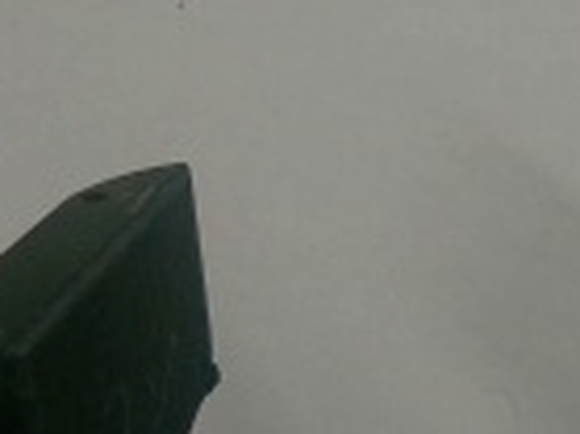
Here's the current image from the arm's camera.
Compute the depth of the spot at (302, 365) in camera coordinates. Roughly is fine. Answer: It's 15 cm away.
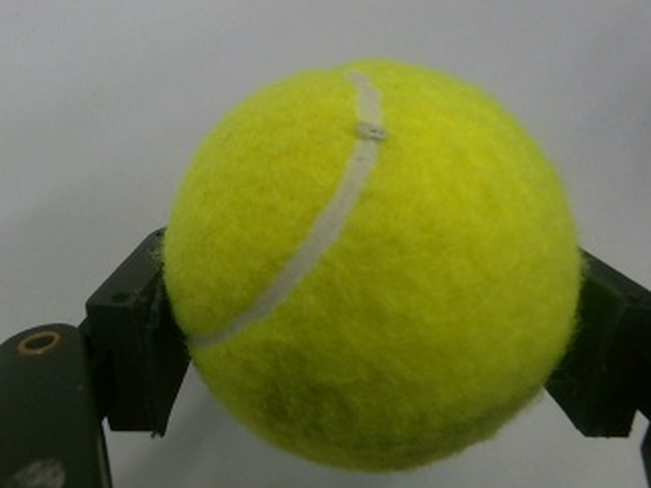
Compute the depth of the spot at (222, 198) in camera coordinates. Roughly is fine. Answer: It's 6 cm away.
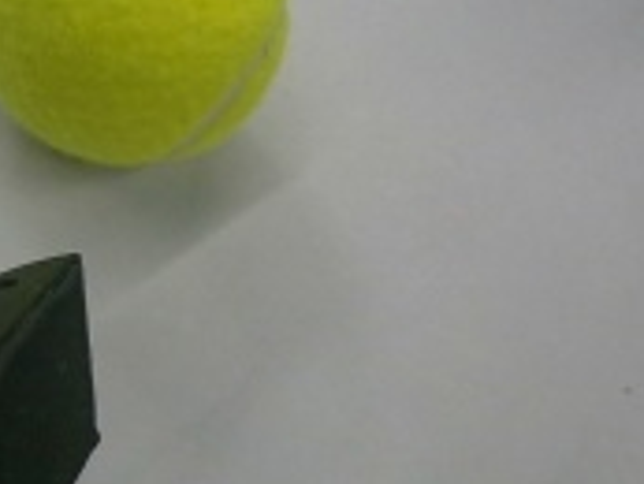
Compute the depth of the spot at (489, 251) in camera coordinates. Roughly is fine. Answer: It's 22 cm away.
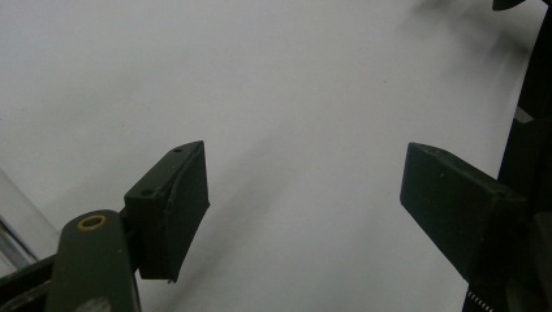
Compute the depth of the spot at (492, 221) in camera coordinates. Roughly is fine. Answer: It's 7 cm away.
